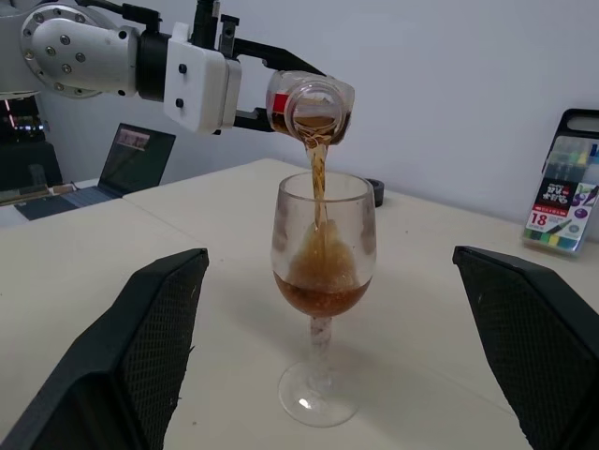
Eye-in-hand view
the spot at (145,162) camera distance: 937 mm
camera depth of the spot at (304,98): 228 mm
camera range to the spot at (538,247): 511 mm
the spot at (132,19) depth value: 236 mm
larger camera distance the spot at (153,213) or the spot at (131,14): The spot at (153,213)
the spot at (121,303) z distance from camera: 69 mm
